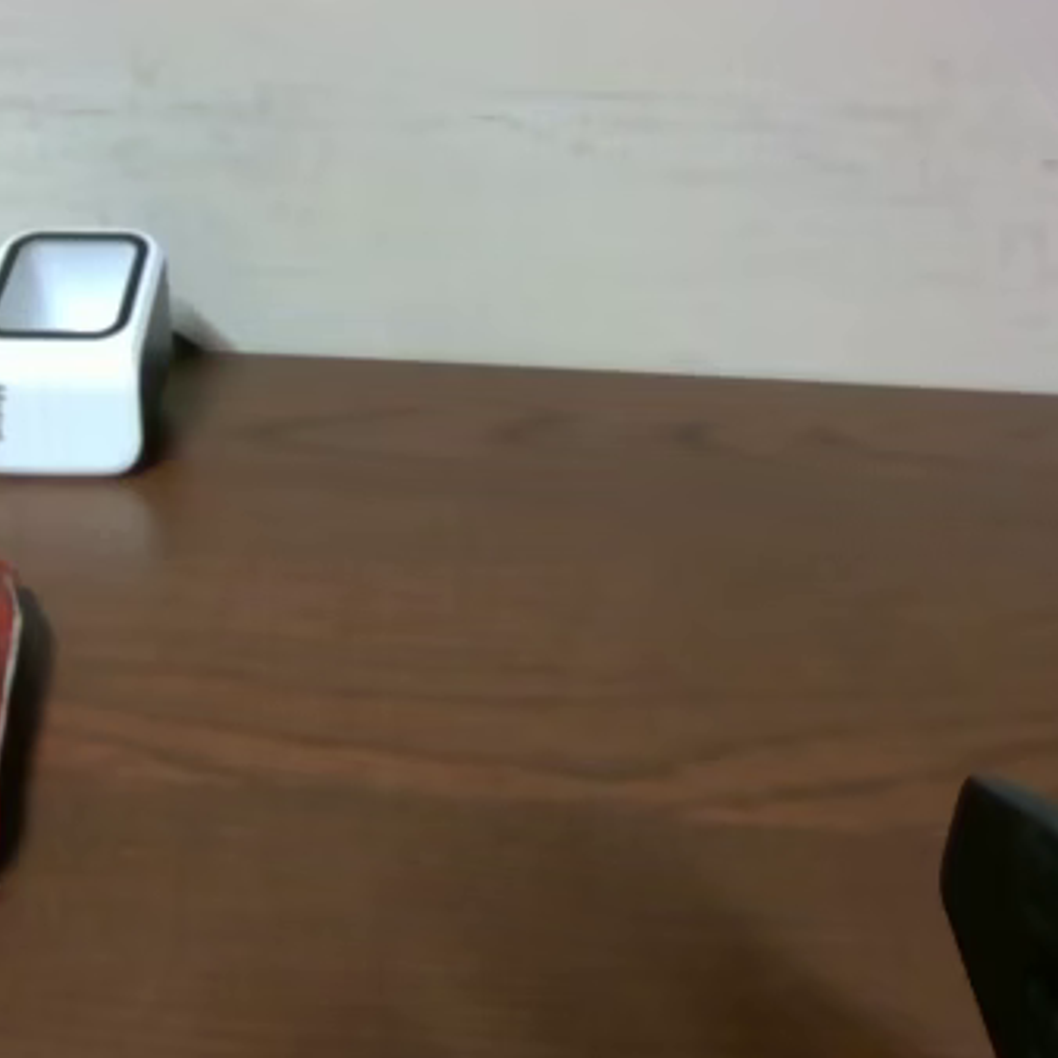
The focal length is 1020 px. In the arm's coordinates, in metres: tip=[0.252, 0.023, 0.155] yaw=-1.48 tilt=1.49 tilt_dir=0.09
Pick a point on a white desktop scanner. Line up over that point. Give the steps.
White desktop scanner: at (61, 352)
Spot straight below the gripper: below the image
Gap right in the image ≈ -0.160 m
Gap up in the image ≈ 0.375 m
Image right, in the arm's axes = (cos(yaw), sin(yaw)) = (cos(-1.48), sin(-1.48)) = (0.091, -0.996)
Image up, in the arm's axes = (-sin(yaw), cos(yaw)) = (0.996, 0.091)
Move = gap right × image right + gap up × image up = -0.160 × (0.091, -0.996) + 0.375 × (0.996, 0.091) = (0.359, 0.193) m
Goal = tip + move = (0.252, 0.023) + (0.359, 0.193) = (0.611, 0.216) m
Length of the move = √(0.359² + 0.193²) = 0.408 m
Lined up already (within 0.02 m)? 0.408 ≥ 0.02, so no
